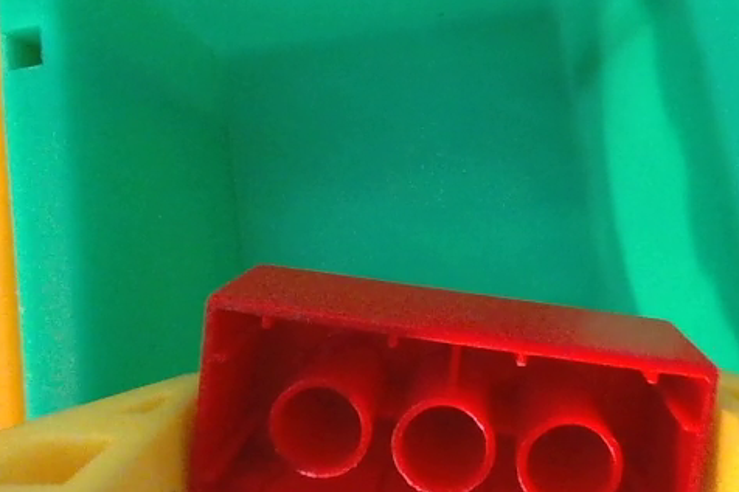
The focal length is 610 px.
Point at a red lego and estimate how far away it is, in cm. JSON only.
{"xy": [371, 410], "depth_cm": 7.5}
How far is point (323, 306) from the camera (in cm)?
7.3
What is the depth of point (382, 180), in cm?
16.8
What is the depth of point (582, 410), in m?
0.073
